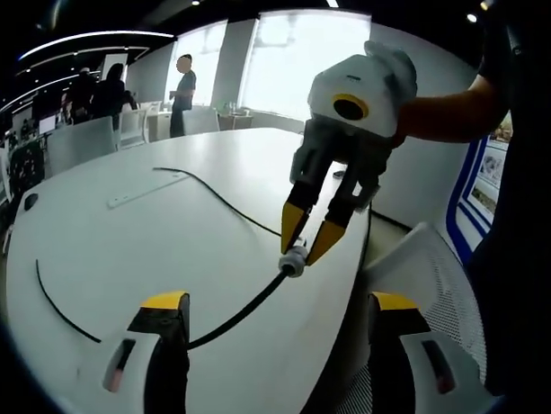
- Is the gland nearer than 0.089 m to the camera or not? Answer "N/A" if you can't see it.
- no
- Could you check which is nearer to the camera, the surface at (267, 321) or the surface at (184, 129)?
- The surface at (267, 321) is in front.
